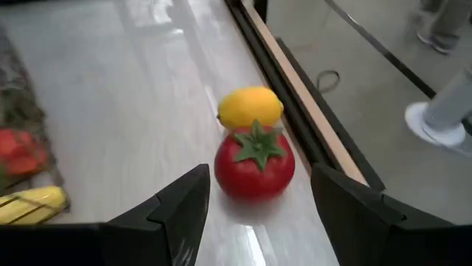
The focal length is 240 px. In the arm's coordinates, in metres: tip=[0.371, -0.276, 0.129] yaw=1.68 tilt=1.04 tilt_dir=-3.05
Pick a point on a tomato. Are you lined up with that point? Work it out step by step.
Tomato: pixel (253, 178)
Where the gripper would land, going straight down: (246, 247)
Error right in the image ≈ 0.002 m
Error up in the image ≈ 0.036 m
Image right, in the arm's axes = (cos(yaw), sin(yaw)) = (cos(1.68), sin(1.68)) = (-0.109, 0.994)
Image up, in the arm's axes = (-sin(yaw), cos(yaw)) = (-0.994, -0.109)
Move = error right · image right + error up · image up = 0.002 · (-0.109, 0.994) + 0.036 · (-0.994, -0.109) = (-0.036, -0.002) m
Target = tip + move = (0.371, -0.276) + (-0.036, -0.002) = (0.335, -0.278) m
Length of the move = √((-0.036)² + (-0.002)²) = 0.036 m
Lined up (within 0.02 m)? 0.036 ≥ 0.02, so no
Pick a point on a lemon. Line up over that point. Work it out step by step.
Lemon: pixel (251, 103)
Where the gripper would land, going straight down: (246, 247)
Error right in the image ≈ 0.003 m
Error up in the image ≈ 0.119 m
Image right, in the arm's axes = (cos(yaw), sin(yaw)) = (cos(1.68), sin(1.68)) = (-0.109, 0.994)
Image up, in the arm's axes = (-sin(yaw), cos(yaw)) = (-0.994, -0.109)
Move = error right · image right + error up · image up = 0.003 · (-0.109, 0.994) + 0.119 · (-0.994, -0.109) = (-0.119, -0.010) m
Target = tip + move = (0.371, -0.276) + (-0.119, -0.010) = (0.252, -0.286) m
Length of the move = √((-0.119)² + (-0.010)²) = 0.119 m
Lined up before moving (within 0.02 m)? 0.119 ≥ 0.02, so no
